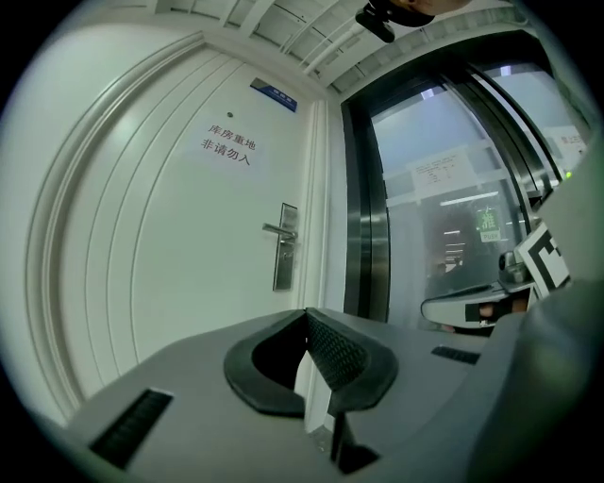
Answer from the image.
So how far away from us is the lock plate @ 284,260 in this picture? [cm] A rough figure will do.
52 cm
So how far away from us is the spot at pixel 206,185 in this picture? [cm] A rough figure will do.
38 cm
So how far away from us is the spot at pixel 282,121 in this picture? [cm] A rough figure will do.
59 cm
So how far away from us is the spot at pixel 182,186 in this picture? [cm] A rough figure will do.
33 cm
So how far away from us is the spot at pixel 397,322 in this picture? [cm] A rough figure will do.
57 cm
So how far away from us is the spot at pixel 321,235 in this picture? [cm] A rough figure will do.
60 cm
